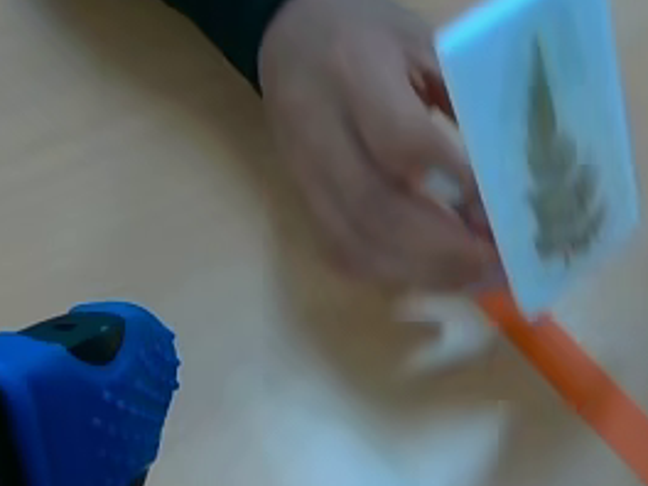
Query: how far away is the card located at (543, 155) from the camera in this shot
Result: 28.0 cm
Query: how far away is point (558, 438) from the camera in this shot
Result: 32.9 cm
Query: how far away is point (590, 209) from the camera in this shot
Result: 30.2 cm
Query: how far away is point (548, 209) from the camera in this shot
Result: 29.1 cm
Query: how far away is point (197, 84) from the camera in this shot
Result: 45.8 cm
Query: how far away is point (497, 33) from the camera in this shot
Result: 25.2 cm
